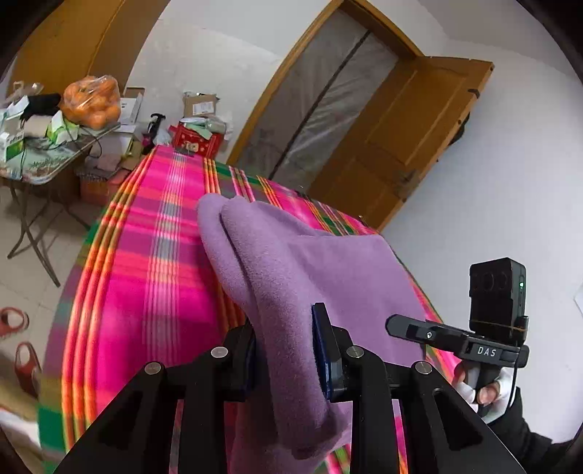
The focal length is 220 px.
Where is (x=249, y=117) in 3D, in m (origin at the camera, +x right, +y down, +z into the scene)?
(-0.271, -0.888, 1.301)

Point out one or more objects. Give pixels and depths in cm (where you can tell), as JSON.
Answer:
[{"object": "pink plaid bed cover", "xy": [146, 263], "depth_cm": 15.6}, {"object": "red box", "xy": [197, 140], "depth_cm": 107.8}, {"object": "purple fleece garment", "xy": [302, 277]}, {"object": "folding table", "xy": [44, 157]}, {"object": "open wooden door", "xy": [412, 135], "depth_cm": 102.3}]

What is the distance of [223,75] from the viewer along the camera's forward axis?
105.5 cm

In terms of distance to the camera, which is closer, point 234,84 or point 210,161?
point 210,161

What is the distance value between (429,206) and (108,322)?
1.411 meters

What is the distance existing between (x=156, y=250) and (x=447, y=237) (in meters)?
1.247

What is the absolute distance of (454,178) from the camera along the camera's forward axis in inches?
38.95

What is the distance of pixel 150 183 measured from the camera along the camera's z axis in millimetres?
229

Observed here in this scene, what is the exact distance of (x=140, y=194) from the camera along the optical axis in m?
0.206

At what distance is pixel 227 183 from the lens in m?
0.332

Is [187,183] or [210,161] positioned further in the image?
[210,161]

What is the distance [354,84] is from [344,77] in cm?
11.0

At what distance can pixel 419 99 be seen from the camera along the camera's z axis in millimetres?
1003

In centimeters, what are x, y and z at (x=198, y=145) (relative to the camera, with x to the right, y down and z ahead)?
(-52.0, -59.6, 110.0)

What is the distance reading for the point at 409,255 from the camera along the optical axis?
1182mm

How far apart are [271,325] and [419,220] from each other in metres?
1.332

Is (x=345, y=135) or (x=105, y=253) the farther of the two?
(x=345, y=135)

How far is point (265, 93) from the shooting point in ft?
3.965
